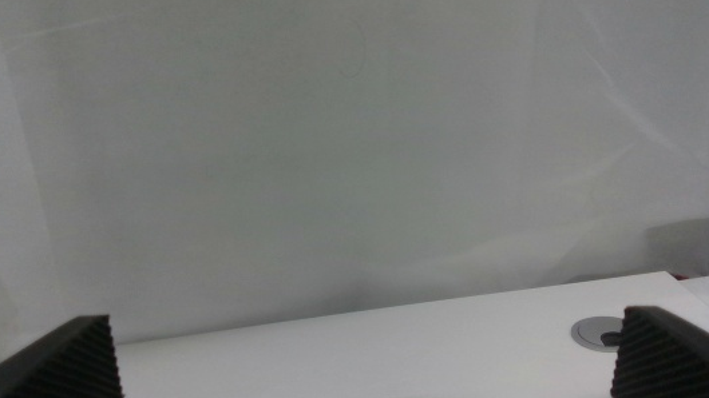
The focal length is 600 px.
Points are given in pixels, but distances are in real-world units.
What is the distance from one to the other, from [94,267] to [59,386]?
54.1 cm

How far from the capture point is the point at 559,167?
626 millimetres

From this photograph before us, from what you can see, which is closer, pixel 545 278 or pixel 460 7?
pixel 460 7

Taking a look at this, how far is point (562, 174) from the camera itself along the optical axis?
0.630 m

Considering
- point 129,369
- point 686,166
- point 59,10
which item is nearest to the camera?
point 59,10

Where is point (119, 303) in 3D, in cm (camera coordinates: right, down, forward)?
(-23.5, 10.5, 60.6)

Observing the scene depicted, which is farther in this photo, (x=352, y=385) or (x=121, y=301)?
(x=121, y=301)

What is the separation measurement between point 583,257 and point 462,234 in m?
0.142

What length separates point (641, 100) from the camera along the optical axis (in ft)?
2.027

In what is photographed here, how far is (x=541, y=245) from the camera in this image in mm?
650

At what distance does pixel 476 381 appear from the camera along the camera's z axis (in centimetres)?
48.1

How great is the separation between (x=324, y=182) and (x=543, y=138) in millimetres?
226

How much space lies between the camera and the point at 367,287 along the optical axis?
636 mm

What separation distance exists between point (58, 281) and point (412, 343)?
348 millimetres

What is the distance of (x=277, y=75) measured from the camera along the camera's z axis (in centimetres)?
55.9

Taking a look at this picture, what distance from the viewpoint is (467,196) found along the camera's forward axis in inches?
24.44

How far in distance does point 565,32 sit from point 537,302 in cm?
26.2

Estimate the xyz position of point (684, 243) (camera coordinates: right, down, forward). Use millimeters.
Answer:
(362, 49, 674)

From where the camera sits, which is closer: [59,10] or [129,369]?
[59,10]

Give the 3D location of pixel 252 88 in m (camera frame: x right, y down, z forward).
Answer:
(-0.095, -0.102, 0.559)

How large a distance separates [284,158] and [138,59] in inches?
6.21

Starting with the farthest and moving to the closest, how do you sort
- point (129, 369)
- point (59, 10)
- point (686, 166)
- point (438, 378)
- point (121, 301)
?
point (686, 166)
point (121, 301)
point (129, 369)
point (59, 10)
point (438, 378)

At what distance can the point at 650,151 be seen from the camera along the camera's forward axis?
636 mm
